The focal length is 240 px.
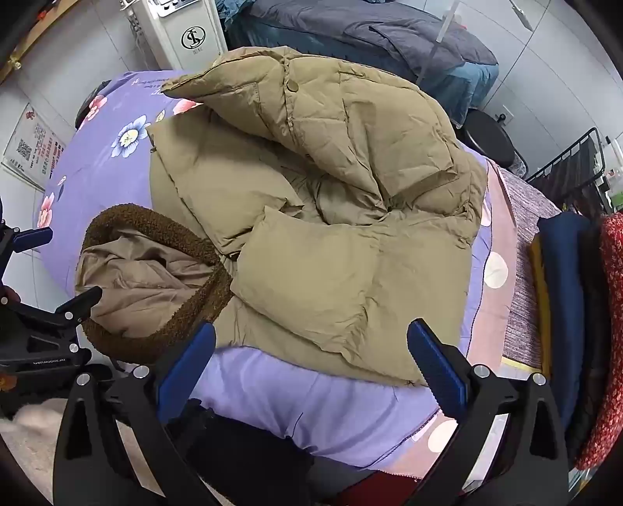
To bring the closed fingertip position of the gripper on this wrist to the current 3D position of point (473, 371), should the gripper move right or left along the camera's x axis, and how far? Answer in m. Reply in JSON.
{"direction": "right", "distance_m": 0.056}

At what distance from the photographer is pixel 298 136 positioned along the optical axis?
0.29 meters

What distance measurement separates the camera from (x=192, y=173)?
34.9cm

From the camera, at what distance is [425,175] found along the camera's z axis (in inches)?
12.00

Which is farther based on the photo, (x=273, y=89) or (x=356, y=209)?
(x=356, y=209)

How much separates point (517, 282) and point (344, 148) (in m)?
0.43

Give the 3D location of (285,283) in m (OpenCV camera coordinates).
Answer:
(-0.029, 0.036, 0.275)

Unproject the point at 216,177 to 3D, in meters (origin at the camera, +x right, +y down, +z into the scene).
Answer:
(-0.144, -0.115, 0.338)

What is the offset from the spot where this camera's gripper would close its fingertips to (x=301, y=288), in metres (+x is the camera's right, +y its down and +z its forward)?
(-0.012, 0.005, 0.146)

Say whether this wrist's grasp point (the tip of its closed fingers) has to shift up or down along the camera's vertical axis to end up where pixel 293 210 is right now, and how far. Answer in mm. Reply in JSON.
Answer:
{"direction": "up", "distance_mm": 99}

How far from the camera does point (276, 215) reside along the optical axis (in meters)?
0.31

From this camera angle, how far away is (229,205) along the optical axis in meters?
0.33

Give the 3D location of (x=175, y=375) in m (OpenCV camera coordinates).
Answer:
(-0.047, 0.043, 0.067)

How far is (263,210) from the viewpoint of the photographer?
1.079ft

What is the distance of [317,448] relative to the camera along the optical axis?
0.989 feet

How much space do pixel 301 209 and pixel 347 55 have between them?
797mm

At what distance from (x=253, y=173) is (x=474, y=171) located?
1.161 ft

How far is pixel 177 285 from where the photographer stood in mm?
320

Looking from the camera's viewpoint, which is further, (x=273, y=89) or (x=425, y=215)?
(x=425, y=215)

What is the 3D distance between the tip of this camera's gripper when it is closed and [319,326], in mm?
156

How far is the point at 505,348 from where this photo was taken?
32.6 cm

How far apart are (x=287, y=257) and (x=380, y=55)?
0.79 meters

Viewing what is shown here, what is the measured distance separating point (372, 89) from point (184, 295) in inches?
15.96

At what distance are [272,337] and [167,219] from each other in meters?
0.23

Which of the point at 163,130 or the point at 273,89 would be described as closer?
the point at 273,89
